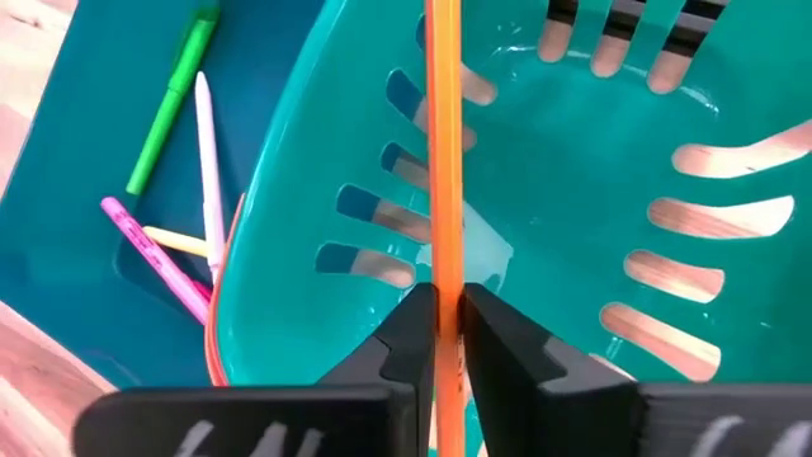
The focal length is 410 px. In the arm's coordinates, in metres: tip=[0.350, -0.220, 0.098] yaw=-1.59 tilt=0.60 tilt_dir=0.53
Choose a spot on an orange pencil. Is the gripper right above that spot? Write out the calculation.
Orange pencil: pixel (440, 151)
Going straight down, the gripper lands at: (505, 295)
Offset right in the image ≈ 0.001 m
Offset up in the image ≈ 0.034 m
Image right, in the arm's axes = (cos(yaw), sin(yaw)) = (cos(-1.59), sin(-1.59)) = (-0.019, -1.000)
Image up, in the arm's axes = (-sin(yaw), cos(yaw)) = (1.000, -0.019)
Move = offset right * image right + offset up * image up = 0.001 * (-0.019, -1.000) + 0.034 * (1.000, -0.019) = (0.034, -0.002) m
Goal = tip + move = (0.350, -0.220) + (0.034, -0.002) = (0.384, -0.222) m
Distance to move = sqrt(0.034^2 + (-0.002)^2) = 0.034 m
Lined up (within 0.02 m)? 0.034 >= 0.02, so no
